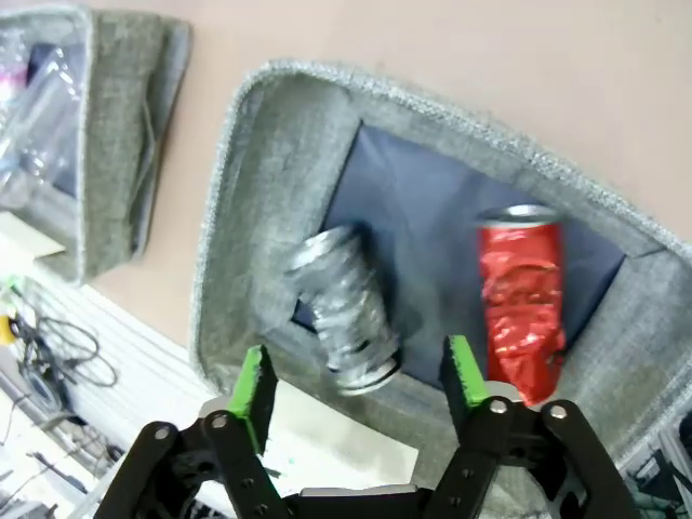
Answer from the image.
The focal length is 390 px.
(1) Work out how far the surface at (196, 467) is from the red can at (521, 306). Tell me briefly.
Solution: Around 7.2 in.
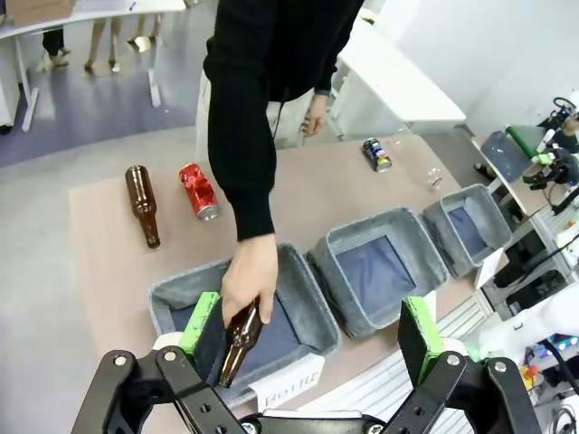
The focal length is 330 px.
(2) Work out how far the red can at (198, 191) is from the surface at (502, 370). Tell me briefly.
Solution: Around 27.8 in.
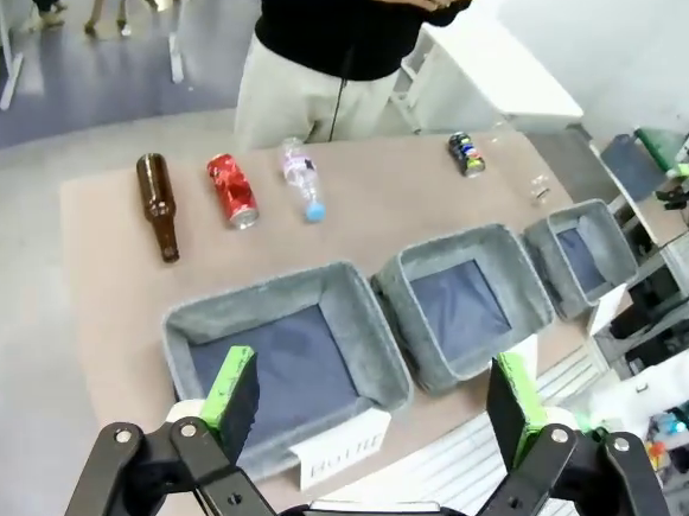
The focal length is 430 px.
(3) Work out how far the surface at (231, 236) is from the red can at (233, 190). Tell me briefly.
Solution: Around 3.2 in.
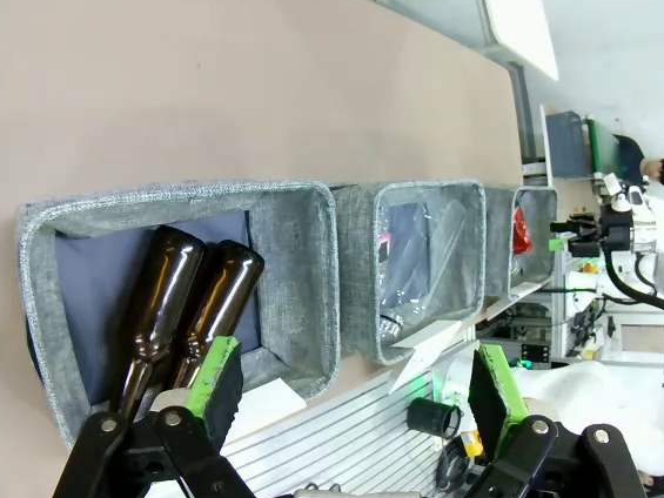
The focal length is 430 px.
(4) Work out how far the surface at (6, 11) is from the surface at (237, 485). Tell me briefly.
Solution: Around 17.6 in.
